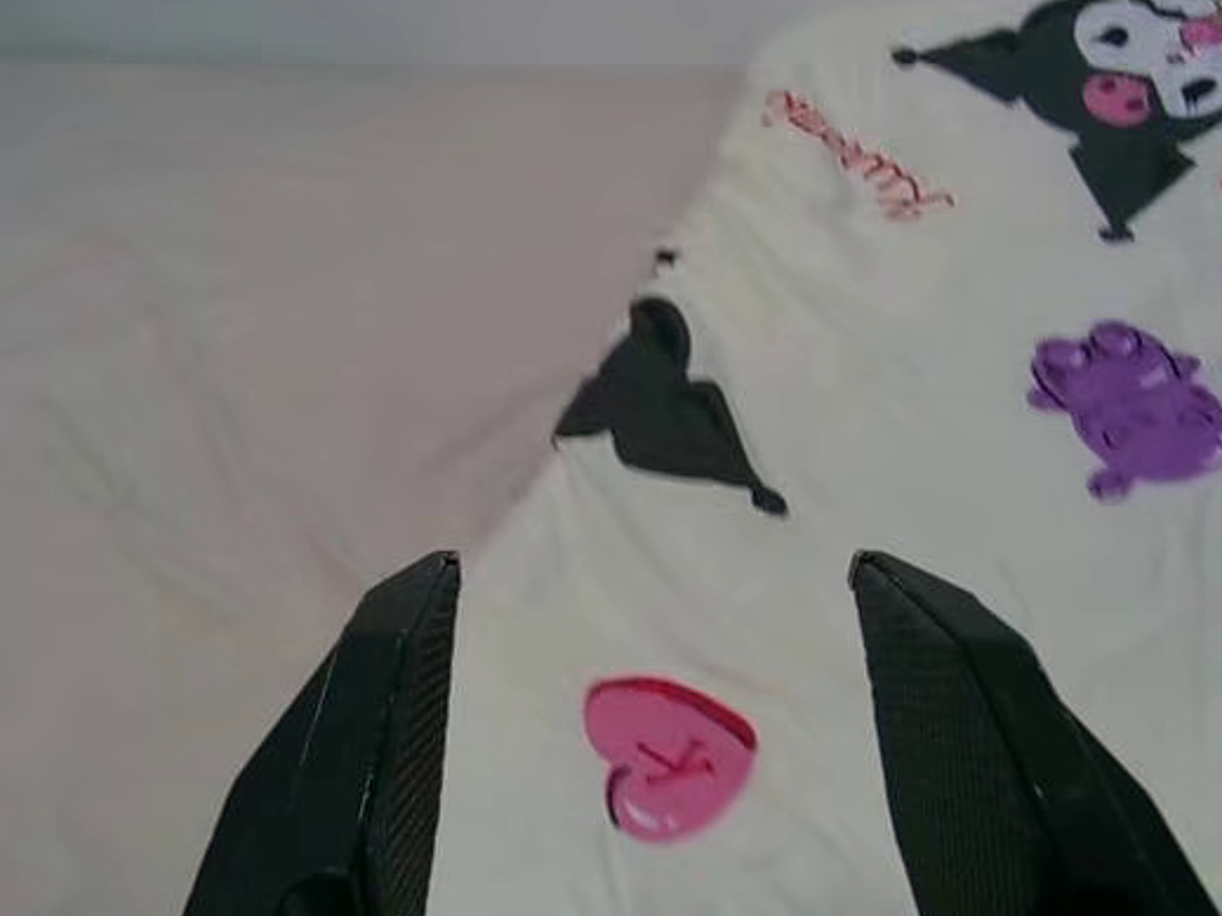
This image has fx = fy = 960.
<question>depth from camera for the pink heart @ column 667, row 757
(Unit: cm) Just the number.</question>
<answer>35.7</answer>
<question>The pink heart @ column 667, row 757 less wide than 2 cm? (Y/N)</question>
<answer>N</answer>
